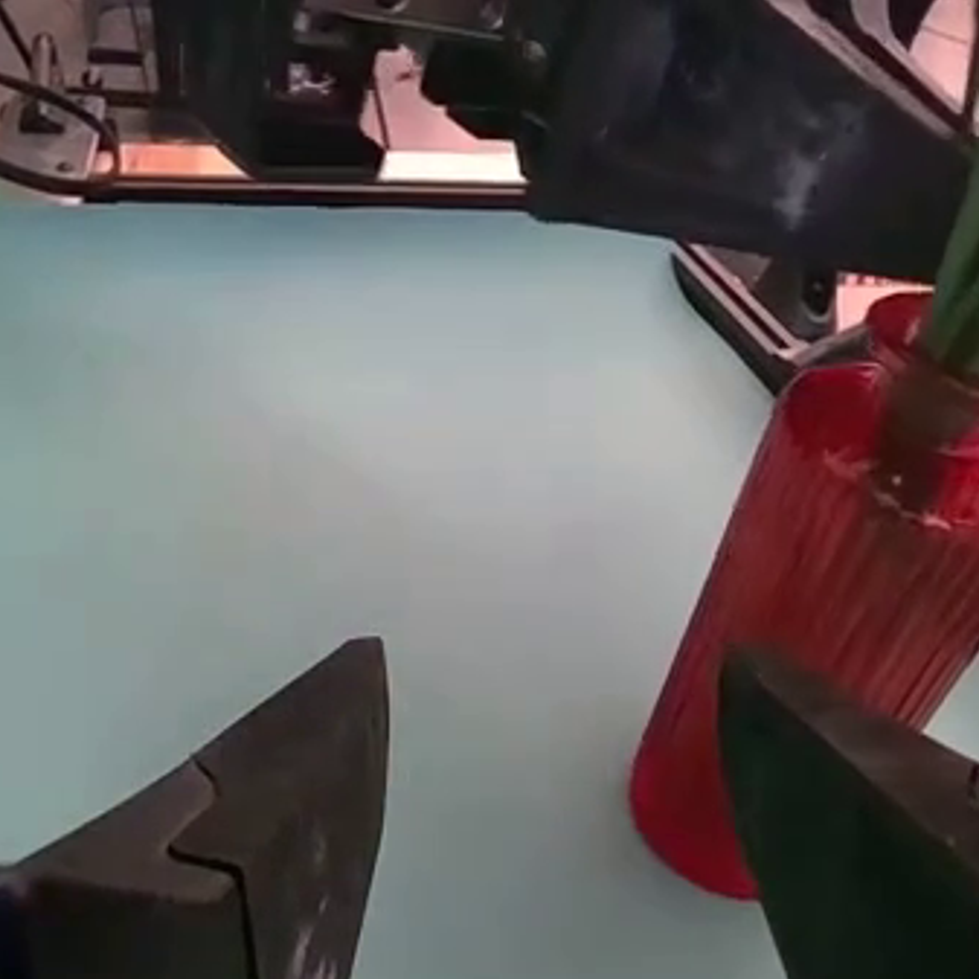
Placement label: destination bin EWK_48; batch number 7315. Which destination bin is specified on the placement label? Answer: The specified destination bin is EWK_48.
gap between jaw tips and the red vase at [849, 626] in cm? Answer: about 8.9 cm
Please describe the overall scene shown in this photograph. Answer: The photograph shows a pale blue-green work surface viewed between two dark gripper fingers. A red, vertically ribbed container with something green and stem-like in its opening stands on the right. Dark mechanical equipment and cables are visible along the far edge of the surface.
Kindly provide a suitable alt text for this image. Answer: A dark two-fingered gripper beside a red ribbed vase on a pale blue-green table.
